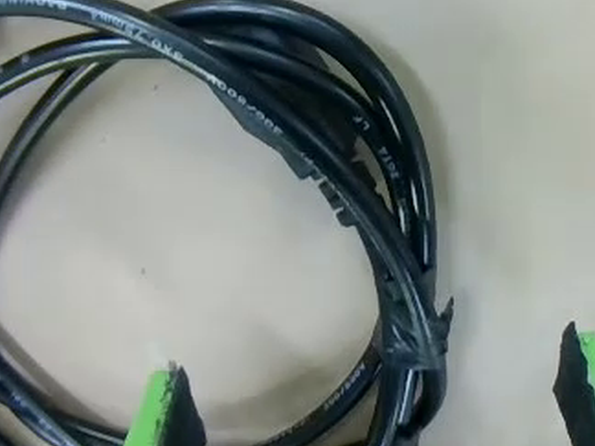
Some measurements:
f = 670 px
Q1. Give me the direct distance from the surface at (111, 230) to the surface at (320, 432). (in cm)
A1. It's about 7.9 cm.

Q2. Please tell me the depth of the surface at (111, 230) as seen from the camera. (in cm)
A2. Estimated at 17.8 cm.

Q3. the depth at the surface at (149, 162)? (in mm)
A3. The depth is 169 mm.

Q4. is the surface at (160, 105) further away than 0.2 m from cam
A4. No.

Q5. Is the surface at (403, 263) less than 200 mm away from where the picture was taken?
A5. Yes.

